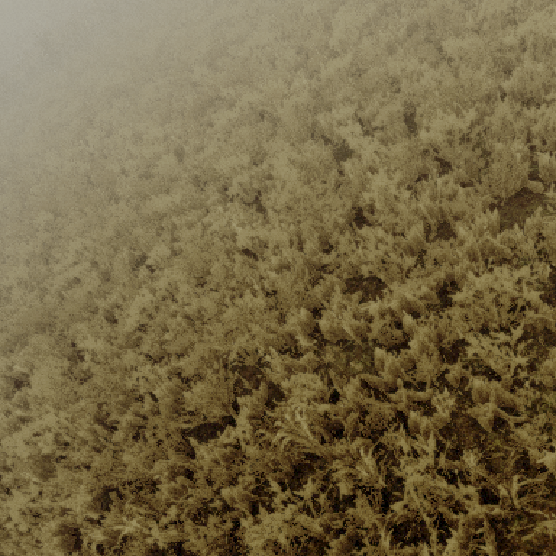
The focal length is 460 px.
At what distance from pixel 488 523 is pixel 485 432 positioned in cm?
77

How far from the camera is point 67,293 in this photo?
8.89 meters

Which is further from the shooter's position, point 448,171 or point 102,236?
point 102,236

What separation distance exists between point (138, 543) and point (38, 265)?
687 centimetres

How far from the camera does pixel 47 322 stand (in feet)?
24.9

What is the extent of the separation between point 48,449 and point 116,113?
10923mm

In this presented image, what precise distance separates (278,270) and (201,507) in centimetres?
295

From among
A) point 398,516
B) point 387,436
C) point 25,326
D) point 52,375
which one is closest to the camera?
point 398,516

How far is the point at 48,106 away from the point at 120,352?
15879 mm

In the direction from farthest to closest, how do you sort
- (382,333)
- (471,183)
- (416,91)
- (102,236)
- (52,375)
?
1. (102,236)
2. (416,91)
3. (52,375)
4. (471,183)
5. (382,333)

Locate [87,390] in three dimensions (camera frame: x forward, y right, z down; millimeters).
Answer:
(6118, -2571, 1536)

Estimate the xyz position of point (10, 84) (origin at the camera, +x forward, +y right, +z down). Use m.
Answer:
(27.64, -15.41, -10.98)

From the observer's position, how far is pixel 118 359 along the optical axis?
19.3 feet

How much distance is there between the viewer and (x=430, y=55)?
7164 millimetres

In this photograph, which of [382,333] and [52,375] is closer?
[382,333]

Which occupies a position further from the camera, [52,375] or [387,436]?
[52,375]

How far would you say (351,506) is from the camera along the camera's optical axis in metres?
3.79

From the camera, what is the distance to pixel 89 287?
758 centimetres

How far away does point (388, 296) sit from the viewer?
183 inches

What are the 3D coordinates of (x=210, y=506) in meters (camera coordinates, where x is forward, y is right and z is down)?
(4.37, -0.66, 2.26)

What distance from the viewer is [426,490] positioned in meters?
3.36

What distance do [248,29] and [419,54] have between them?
20.4 ft
